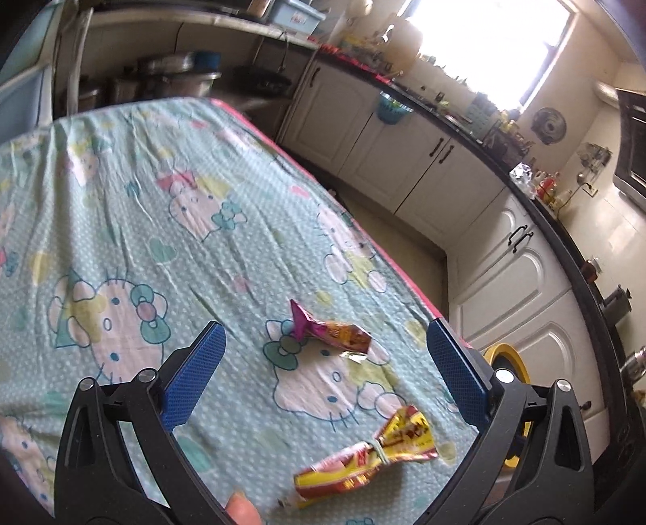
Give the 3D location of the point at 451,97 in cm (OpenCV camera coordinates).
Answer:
(90.1, -111.9, 130.3)

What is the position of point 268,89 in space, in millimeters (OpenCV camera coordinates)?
(-265, -817, 991)

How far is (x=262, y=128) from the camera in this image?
4.116 feet

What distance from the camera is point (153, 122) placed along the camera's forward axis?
0.960 feet

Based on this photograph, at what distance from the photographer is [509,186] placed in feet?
3.331

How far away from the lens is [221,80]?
0.972 metres

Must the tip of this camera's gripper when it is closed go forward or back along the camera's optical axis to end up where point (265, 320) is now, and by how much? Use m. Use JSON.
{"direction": "forward", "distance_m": 0.067}

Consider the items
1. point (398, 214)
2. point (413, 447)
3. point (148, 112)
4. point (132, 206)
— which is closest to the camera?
point (413, 447)

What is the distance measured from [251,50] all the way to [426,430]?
5.443 feet

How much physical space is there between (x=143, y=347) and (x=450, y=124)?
1.410 meters

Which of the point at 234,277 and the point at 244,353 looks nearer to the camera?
the point at 244,353

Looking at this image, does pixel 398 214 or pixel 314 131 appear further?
pixel 398 214

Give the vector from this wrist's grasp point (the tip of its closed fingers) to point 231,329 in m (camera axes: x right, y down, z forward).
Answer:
(-0.071, 0.022, 0.049)

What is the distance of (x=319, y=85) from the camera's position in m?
1.122

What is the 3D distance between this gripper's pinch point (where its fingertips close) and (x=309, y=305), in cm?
9.5

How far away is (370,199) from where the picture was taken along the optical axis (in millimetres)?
1458

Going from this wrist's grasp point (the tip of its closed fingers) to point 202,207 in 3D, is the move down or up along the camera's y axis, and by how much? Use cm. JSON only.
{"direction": "up", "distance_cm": 8.6}

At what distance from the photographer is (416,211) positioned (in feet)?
4.551

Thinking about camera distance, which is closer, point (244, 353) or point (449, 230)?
point (244, 353)

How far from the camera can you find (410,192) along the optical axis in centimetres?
132.9

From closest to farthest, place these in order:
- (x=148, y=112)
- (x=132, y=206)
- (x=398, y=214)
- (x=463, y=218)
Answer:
(x=132, y=206) → (x=148, y=112) → (x=463, y=218) → (x=398, y=214)

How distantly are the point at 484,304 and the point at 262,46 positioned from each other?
1751mm

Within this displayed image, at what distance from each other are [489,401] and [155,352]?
19.3cm

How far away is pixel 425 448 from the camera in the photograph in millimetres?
145

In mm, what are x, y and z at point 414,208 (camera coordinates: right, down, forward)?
(540, -286, 1381)

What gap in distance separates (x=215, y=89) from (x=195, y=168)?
37.77 inches

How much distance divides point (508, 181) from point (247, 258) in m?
1.406
